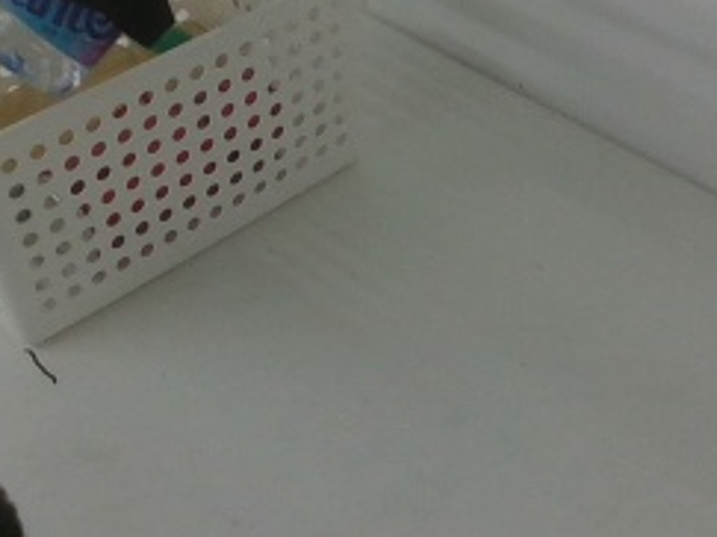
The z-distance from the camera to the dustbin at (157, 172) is 68.1 cm.
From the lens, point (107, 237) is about 68.4 cm away.
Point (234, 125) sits 70.2 cm from the camera.
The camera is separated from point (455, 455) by 64.3 cm.
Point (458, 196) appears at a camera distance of 78.6 cm.
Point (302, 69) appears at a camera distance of 71.3 cm.
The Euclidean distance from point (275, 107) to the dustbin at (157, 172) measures 7.8 cm.
